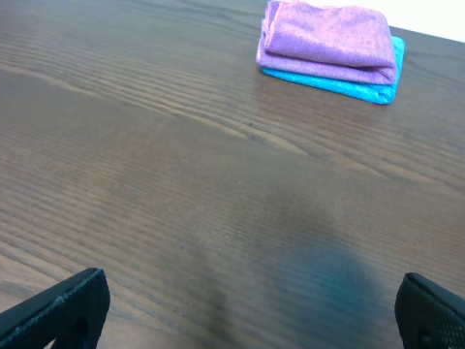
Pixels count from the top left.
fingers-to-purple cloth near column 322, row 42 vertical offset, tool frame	Up by 5.3 cm.
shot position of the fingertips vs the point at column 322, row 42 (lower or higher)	Lower.
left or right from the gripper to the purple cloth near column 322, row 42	Right.
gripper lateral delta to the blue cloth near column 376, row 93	Right by 14.2 cm.
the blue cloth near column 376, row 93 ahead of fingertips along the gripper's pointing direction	28.7 cm.
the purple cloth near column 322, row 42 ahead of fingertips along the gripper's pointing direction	28.9 cm.
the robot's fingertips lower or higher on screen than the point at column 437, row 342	Higher.
